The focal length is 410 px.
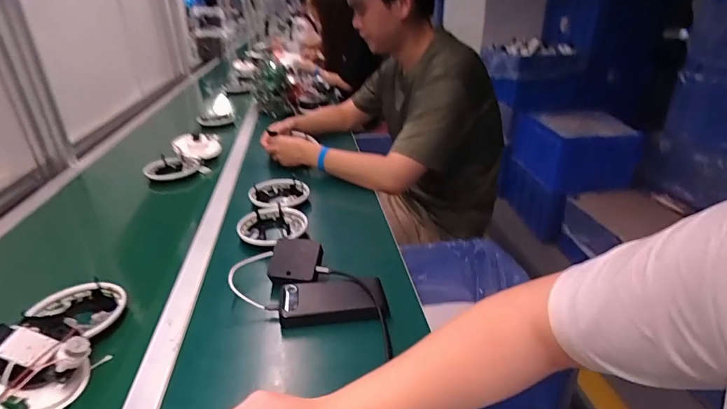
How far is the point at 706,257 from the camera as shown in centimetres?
26.1

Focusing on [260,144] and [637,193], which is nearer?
[260,144]

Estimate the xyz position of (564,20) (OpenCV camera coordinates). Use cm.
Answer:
(115.3, -105.3, 235.4)

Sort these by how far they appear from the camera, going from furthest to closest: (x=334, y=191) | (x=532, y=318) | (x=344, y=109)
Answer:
(x=344, y=109) > (x=334, y=191) > (x=532, y=318)

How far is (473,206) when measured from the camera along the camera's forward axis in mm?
1205

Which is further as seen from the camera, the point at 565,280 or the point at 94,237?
the point at 94,237

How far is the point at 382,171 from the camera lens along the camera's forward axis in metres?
0.994

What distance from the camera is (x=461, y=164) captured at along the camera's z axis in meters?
1.053

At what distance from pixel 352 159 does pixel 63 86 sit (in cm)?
142.3

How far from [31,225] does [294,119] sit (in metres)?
0.942

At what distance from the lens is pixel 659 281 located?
0.955 ft

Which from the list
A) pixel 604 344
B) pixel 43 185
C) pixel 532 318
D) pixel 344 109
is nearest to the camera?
pixel 604 344

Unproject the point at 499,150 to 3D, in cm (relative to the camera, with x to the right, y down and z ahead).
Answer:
(35.6, -14.1, 108.1)

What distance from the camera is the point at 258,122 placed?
1.616 m

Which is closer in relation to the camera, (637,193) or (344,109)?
(344,109)

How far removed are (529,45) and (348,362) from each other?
2387 mm

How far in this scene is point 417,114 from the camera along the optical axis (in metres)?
0.985

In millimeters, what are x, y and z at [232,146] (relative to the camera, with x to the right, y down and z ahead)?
(-493, -220, 1543)

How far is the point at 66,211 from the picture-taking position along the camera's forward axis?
1402 mm

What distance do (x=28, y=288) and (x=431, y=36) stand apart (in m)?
1.514

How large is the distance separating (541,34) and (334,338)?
2.395m

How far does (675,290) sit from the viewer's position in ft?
0.925
